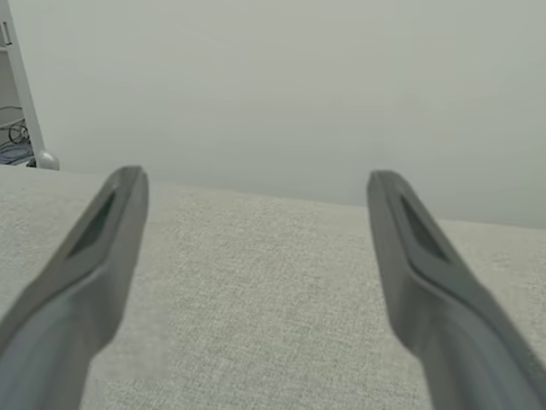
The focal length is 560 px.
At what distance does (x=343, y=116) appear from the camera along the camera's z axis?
665 millimetres

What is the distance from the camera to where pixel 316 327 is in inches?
12.98

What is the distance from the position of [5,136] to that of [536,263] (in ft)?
5.189

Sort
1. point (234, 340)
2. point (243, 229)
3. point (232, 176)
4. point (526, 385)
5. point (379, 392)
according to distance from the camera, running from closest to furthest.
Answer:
1. point (526, 385)
2. point (379, 392)
3. point (234, 340)
4. point (243, 229)
5. point (232, 176)

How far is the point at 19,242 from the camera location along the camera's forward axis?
0.422 m

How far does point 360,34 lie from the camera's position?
1.978 feet

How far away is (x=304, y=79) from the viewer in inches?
25.80

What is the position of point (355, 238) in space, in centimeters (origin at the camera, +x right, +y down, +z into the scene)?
(6.0, 2.4, 42.1)

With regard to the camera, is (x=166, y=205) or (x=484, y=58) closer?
(x=166, y=205)

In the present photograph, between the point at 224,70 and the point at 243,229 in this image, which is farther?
the point at 224,70

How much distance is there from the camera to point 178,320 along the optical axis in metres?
0.338

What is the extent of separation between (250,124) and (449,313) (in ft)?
2.128

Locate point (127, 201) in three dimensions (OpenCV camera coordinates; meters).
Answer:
(-0.026, -0.001, 0.097)

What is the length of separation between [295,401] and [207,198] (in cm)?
23.9

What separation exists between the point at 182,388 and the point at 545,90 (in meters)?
0.480

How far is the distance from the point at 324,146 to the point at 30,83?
468mm

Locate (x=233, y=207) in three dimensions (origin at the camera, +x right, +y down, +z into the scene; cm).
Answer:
(-3.4, 0.2, 47.5)

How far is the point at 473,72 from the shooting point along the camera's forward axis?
58.8 cm

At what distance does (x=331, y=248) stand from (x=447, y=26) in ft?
1.009

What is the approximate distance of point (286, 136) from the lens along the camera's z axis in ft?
2.316

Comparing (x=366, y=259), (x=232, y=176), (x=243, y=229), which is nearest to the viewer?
(x=366, y=259)

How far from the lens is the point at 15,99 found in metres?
1.968
